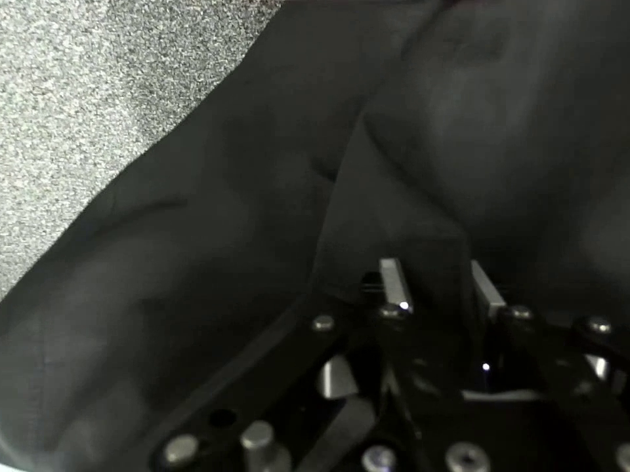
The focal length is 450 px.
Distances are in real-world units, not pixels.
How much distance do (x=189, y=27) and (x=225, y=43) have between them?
6.8cm

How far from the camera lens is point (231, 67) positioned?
83.8 centimetres

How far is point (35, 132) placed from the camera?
1.01 m

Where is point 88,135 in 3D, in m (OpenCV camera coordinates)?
(-0.479, -0.215, 0.987)

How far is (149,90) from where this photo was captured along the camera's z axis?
2.945ft

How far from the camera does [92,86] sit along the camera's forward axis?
0.92m

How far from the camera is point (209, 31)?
0.81 m

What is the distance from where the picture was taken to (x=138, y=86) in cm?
89.6

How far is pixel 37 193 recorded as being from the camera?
1111 millimetres

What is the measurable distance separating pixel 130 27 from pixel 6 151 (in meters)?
0.46

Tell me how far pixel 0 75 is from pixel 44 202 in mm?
304

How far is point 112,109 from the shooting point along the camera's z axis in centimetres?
93.9

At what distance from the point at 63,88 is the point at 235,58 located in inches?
14.74

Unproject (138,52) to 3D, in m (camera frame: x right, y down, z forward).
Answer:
(-0.326, -0.342, 0.857)

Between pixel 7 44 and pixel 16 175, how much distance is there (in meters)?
0.31

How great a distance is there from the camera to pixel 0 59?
3.028ft

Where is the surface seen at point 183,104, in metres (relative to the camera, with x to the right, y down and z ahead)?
(-0.257, -0.259, 0.901)
